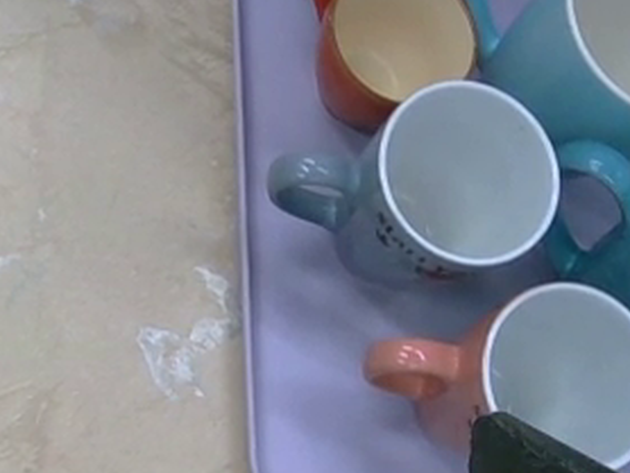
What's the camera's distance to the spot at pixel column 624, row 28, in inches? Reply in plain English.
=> It's 15.5 inches away.
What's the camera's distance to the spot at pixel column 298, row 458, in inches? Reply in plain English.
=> It's 14.5 inches away.
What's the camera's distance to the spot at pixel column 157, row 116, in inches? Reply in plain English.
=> It's 15.6 inches away.
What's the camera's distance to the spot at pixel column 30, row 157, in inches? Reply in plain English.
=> It's 14.7 inches away.
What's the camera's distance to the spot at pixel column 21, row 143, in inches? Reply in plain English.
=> It's 14.7 inches away.
